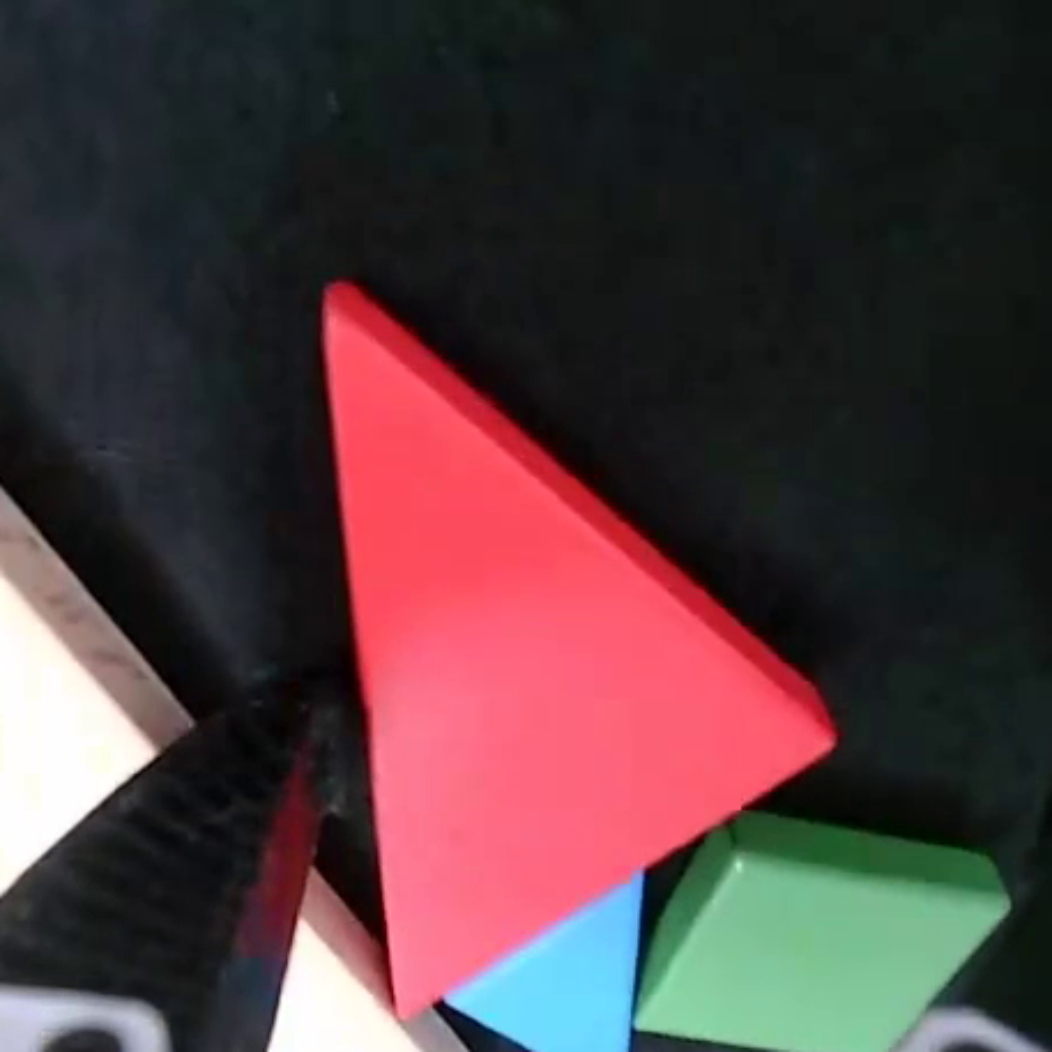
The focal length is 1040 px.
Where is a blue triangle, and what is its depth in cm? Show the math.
Pixel: (555, 995)
Edges: (484, 972), (633, 985)
Apparent size = √((633 − 484)² + (985 − 972)²) = 150 px
Real size ≈ 1.9 cm
Distance = focal length × real size / apparent size = 1040 × 1.9 / 150 = 13.2 cm
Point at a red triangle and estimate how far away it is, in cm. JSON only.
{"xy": [572, 707], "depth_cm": 10.7}
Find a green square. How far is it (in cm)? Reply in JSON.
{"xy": [806, 938], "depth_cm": 12.5}
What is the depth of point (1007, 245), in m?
0.090
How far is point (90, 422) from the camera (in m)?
0.100
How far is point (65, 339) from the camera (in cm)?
9.5
